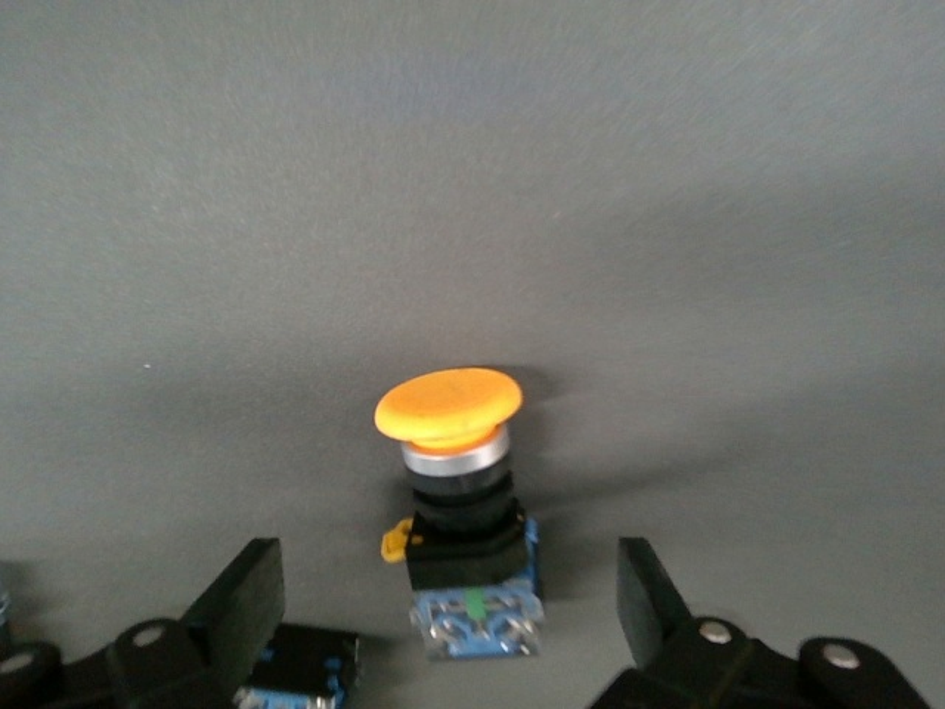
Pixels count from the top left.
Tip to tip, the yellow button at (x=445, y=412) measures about 3.8 cm.
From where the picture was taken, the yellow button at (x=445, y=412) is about 15.0 cm away.
